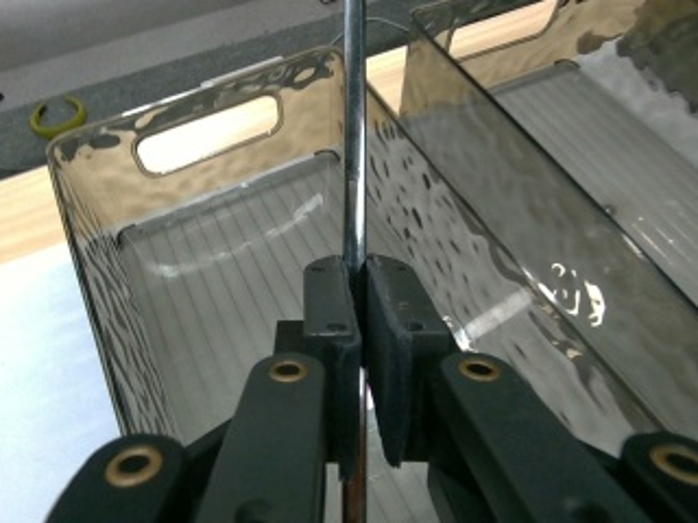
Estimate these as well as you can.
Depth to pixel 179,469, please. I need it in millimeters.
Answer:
55 mm
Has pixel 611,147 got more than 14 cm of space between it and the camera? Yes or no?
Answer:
yes
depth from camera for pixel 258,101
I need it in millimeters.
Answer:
266 mm
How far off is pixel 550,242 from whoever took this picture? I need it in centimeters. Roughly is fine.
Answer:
23 cm
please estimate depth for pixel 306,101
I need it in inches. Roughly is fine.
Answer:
11 in
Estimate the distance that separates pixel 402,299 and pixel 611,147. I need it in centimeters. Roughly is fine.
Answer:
30 cm
